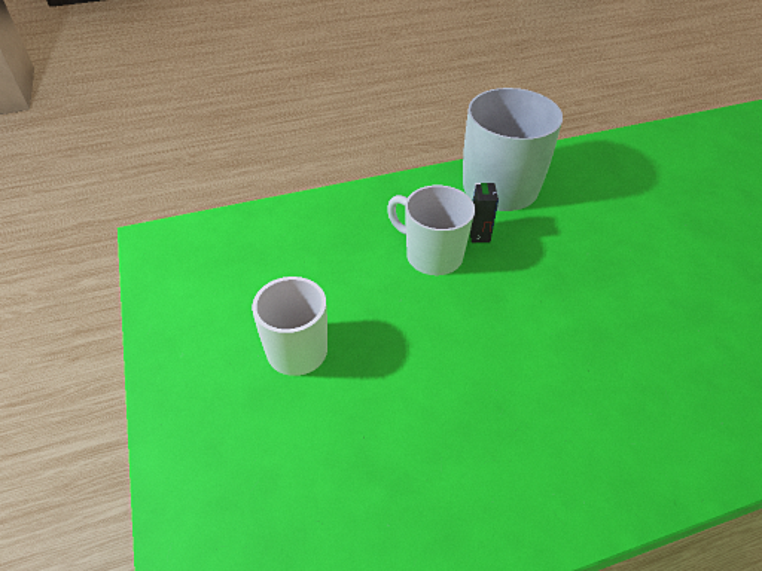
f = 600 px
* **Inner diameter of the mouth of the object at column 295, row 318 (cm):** 6.4
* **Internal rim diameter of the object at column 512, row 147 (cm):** 11.3
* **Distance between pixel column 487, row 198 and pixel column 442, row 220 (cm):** 6.6
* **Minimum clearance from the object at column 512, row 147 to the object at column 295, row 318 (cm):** 29.1
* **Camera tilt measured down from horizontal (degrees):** 48
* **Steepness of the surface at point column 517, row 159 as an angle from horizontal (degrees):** 89
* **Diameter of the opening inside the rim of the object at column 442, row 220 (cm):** 7.5
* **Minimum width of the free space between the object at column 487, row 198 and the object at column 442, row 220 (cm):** 1.3
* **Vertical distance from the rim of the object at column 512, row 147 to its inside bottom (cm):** 11.2
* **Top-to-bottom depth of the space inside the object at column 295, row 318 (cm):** 7.6
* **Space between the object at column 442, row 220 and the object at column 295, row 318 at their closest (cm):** 14.1
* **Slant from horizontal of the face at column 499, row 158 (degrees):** 89
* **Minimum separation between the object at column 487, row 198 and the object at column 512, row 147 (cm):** 2.9
